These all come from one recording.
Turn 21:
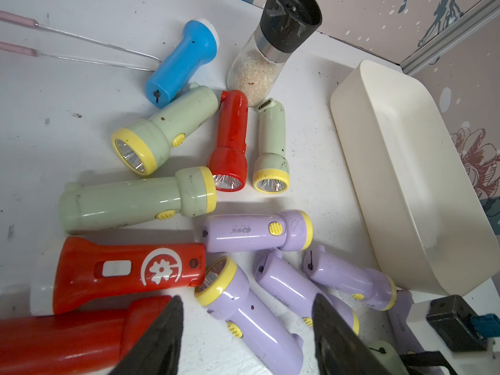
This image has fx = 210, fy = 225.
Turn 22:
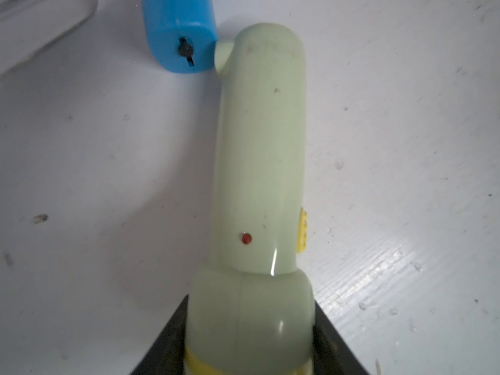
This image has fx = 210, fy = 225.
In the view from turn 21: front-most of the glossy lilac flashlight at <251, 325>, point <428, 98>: The glossy lilac flashlight at <251, 325>
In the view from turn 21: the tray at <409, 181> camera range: 18.2 inches
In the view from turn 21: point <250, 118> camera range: 12.1 inches
